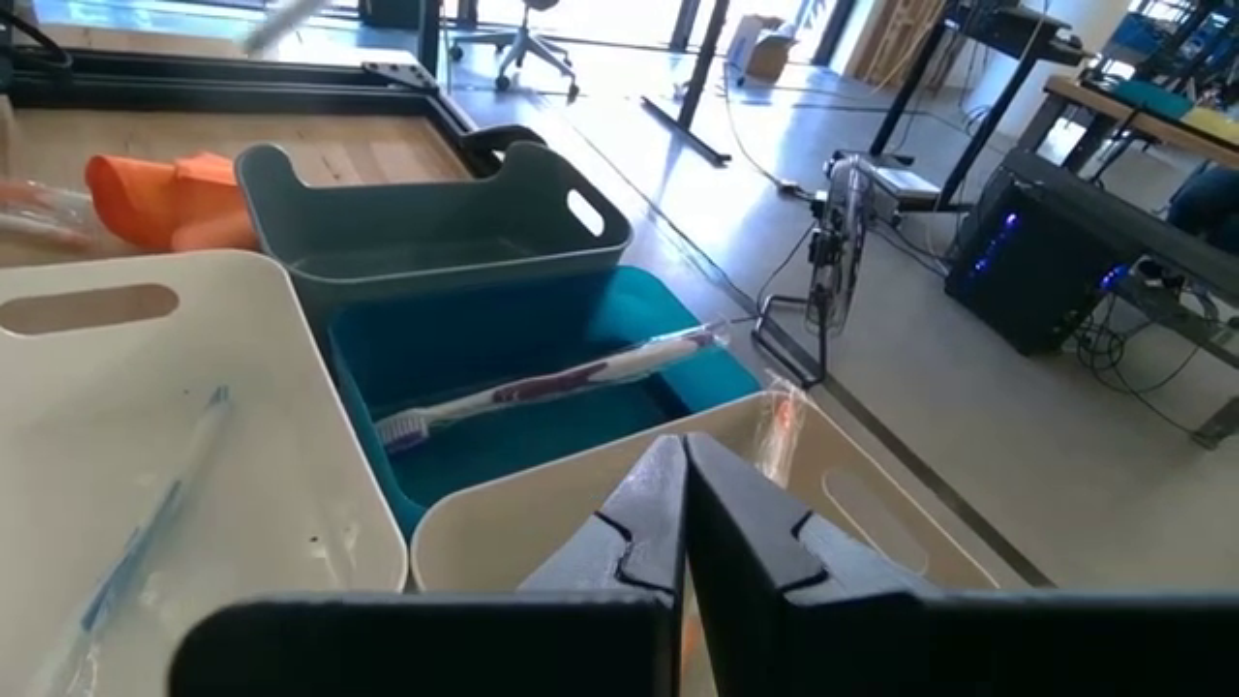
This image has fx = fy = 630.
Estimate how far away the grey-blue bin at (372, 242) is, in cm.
39.7
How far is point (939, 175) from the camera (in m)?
3.36
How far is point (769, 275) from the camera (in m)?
2.36
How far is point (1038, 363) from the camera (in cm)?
245.1
